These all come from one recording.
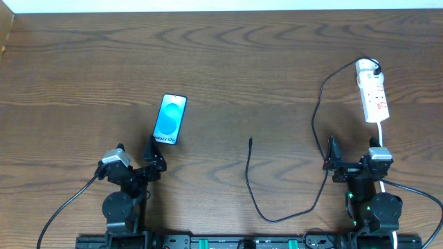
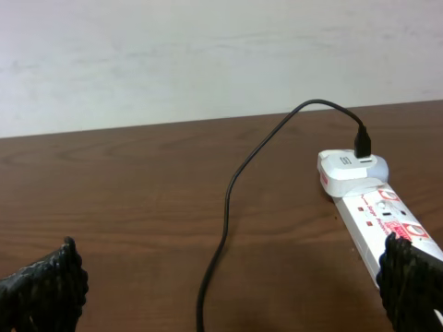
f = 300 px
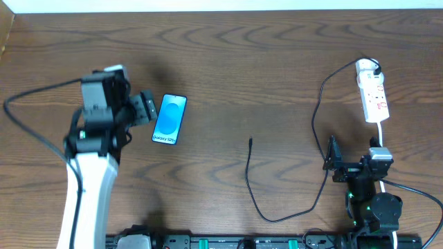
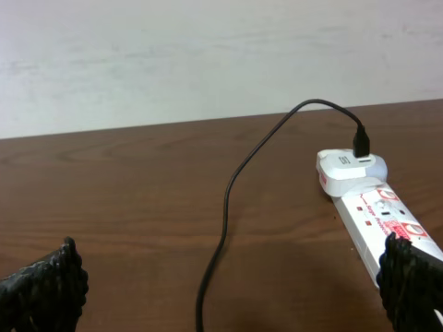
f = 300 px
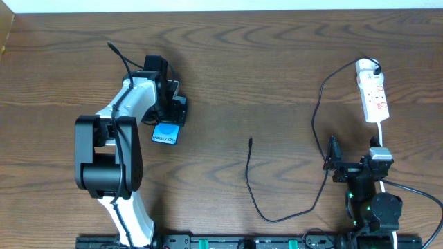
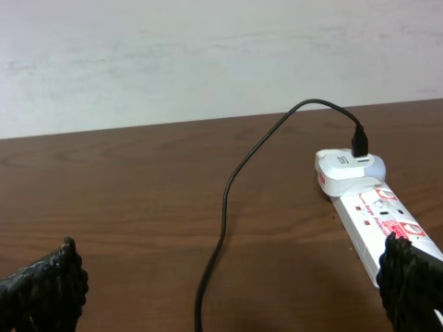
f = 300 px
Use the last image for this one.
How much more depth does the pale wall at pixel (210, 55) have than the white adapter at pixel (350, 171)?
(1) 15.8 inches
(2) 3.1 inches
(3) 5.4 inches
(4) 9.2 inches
(4) 9.2 inches
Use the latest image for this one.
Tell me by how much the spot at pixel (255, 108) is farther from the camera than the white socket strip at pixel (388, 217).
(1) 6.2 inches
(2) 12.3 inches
(2) 12.3 inches
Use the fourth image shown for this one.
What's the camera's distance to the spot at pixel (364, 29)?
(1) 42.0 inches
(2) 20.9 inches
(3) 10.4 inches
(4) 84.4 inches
(2) 20.9 inches
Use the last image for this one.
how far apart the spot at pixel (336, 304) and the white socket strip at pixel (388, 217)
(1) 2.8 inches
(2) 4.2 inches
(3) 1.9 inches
(2) 4.2 inches
